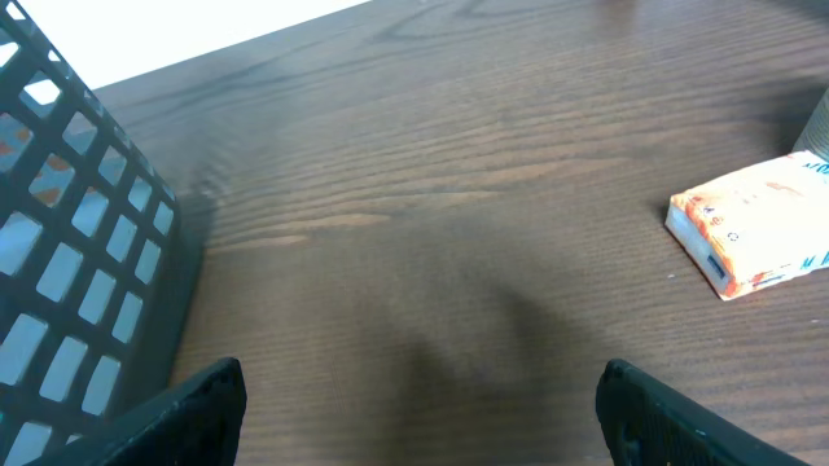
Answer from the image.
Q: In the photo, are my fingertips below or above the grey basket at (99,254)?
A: below
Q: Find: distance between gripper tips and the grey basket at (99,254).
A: 198 mm
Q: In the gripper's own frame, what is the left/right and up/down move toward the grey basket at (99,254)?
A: left 160 mm; down 29 mm
